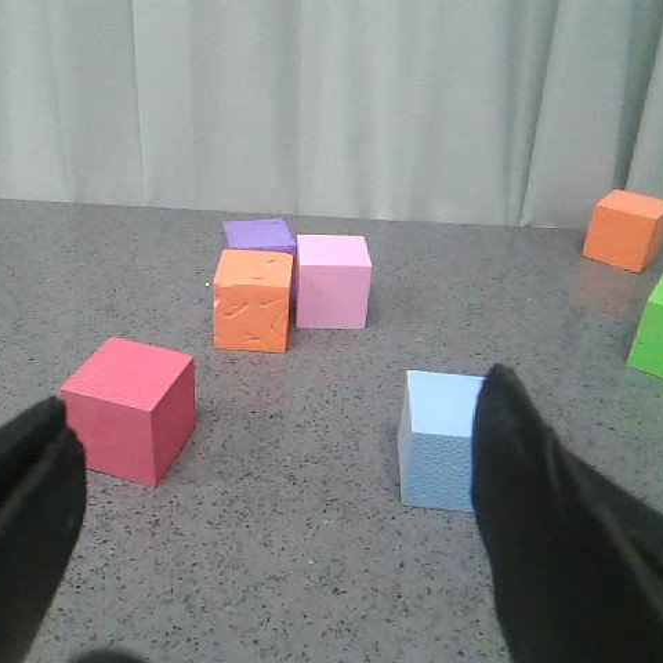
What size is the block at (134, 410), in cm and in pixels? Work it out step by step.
Actual span: about 9.2 cm
Edge pixels: (61, 391), (194, 426)
Apparent span = sqrt((194 - 61)^2 + (426 - 391)^2) = 138 px
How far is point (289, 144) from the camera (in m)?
0.76
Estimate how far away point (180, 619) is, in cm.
34.6
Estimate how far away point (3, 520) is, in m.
0.08
